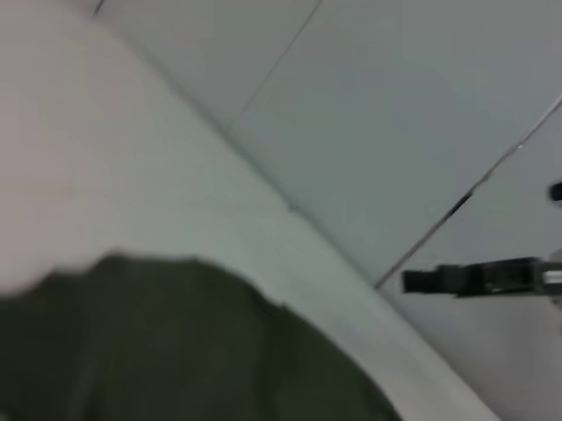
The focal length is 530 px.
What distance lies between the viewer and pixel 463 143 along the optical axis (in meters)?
0.75

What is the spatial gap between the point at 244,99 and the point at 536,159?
45.8 cm

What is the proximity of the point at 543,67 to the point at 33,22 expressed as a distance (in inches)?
29.14

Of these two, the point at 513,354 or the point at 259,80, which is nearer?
the point at 513,354

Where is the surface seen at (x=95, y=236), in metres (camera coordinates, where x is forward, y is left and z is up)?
(0.446, 0.149, -0.019)

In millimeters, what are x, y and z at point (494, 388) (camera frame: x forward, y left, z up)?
(734, -298, -238)

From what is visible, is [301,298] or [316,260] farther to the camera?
[316,260]

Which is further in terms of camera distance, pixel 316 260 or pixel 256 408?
pixel 316 260

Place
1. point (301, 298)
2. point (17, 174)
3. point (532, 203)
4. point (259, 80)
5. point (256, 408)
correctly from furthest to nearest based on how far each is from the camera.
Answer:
point (259, 80) > point (532, 203) > point (301, 298) > point (17, 174) > point (256, 408)

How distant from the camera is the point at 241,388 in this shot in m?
0.39

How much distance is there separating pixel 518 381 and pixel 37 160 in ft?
2.13

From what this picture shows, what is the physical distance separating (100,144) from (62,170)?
0.375ft

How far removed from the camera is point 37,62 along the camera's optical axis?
2.299 feet

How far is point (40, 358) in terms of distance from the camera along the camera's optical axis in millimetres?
303

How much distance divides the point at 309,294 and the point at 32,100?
383 millimetres

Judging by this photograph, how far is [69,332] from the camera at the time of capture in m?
0.33

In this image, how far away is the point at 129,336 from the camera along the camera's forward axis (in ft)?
1.20

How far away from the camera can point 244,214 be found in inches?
28.71

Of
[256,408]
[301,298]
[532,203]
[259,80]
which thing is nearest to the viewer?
[256,408]

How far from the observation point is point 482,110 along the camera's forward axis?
29.31 inches

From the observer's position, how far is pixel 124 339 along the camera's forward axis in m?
0.36

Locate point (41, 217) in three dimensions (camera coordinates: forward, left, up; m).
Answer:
(0.420, 0.182, -0.003)

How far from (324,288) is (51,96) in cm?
40.6
